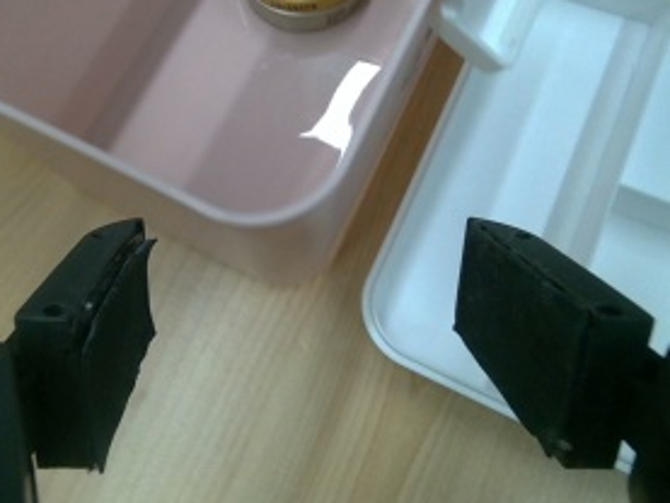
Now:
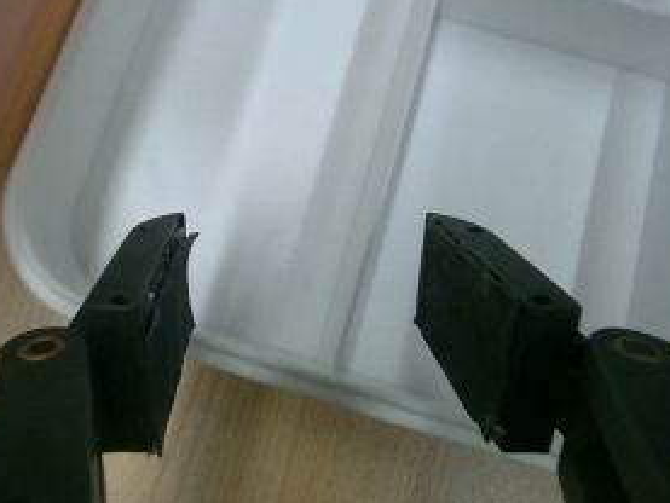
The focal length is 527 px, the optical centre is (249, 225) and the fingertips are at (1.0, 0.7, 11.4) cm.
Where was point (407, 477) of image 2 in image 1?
[564, 485]
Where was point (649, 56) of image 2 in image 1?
out of view
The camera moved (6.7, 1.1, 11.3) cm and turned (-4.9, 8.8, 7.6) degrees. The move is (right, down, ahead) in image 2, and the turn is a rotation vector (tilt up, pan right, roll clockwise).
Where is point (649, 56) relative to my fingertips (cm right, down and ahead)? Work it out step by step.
In image 1: out of view, so can't triangulate
Depth ≈ 14.8 cm
Right of the camera ≈ 11.4 cm
Down from the camera ≈ -4.8 cm
Offset = (right, down, depth) − fingertips = (11.4, -4.8, 14.8) − (1.0, 0.7, 11.4) = (10.4, -5.5, 3.4) cm
If I closed now, would that point be between the fingertips? no
